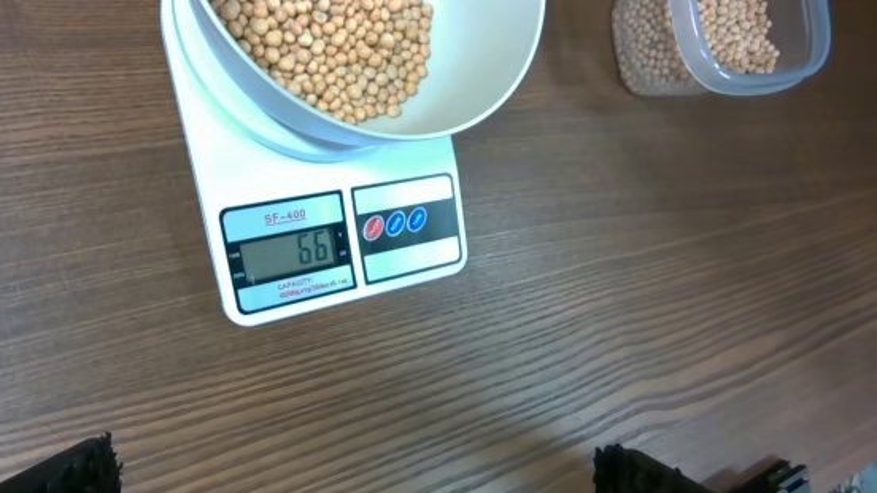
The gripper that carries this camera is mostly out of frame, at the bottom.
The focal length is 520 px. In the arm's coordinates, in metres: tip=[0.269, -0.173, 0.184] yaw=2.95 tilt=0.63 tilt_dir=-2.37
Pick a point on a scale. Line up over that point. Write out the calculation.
Scale: at (334, 217)
Going straight down, the gripper lands at: (227, 367)
Error right in the image ≈ 0.052 m
Error up in the image ≈ 0.081 m
Image right, in the arm's axes = (cos(yaw), sin(yaw)) = (cos(2.95), sin(2.95)) = (-0.982, 0.190)
Image up, in the arm's axes = (-sin(yaw), cos(yaw)) = (-0.190, -0.982)
Move = error right * image right + error up * image up = 0.052 * (-0.982, 0.190) + 0.081 * (-0.190, -0.982) = (-0.066, -0.070) m
Goal = tip + move = (0.269, -0.173) + (-0.066, -0.070) = (0.203, -0.243) m
Length of the move = sqrt((-0.066)^2 + (-0.070)^2) = 0.096 m
Already lined up (within 0.02 m)? 0.096 >= 0.02, so no
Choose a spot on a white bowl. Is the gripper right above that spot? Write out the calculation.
White bowl: at (486, 31)
Going straight down, the gripper lands at: (227, 367)
Error right in the image ≈ 0.114 m
Error up in the image ≈ 0.173 m
Image right, in the arm's axes = (cos(yaw), sin(yaw)) = (cos(2.95), sin(2.95)) = (-0.982, 0.190)
Image up, in the arm's axes = (-sin(yaw), cos(yaw)) = (-0.190, -0.982)
Move = error right * image right + error up * image up = 0.114 * (-0.982, 0.190) + 0.173 * (-0.190, -0.982) = (-0.145, -0.148) m
Goal = tip + move = (0.269, -0.173) + (-0.145, -0.148) = (0.124, -0.321) m
Length of the move = sqrt((-0.145)^2 + (-0.148)^2) = 0.207 m
Lined up (within 0.02 m)? 0.207 >= 0.02, so no
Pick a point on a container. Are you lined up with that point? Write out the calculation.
Container: at (671, 65)
Going straight down, the gripper lands at: (227, 367)
Error right in the image ≈ 0.289 m
Error up in the image ≈ 0.203 m
Image right, in the arm's axes = (cos(yaw), sin(yaw)) = (cos(2.95), sin(2.95)) = (-0.982, 0.190)
Image up, in the arm's axes = (-sin(yaw), cos(yaw)) = (-0.190, -0.982)
Move = error right * image right + error up * image up = 0.289 * (-0.982, 0.190) + 0.203 * (-0.190, -0.982) = (-0.322, -0.144) m
Goal = tip + move = (0.269, -0.173) + (-0.322, -0.144) = (-0.053, -0.317) m
Length of the move = sqrt((-0.322)^2 + (-0.144)^2) = 0.353 m
Lined up (within 0.02 m)? 0.353 >= 0.02, so no
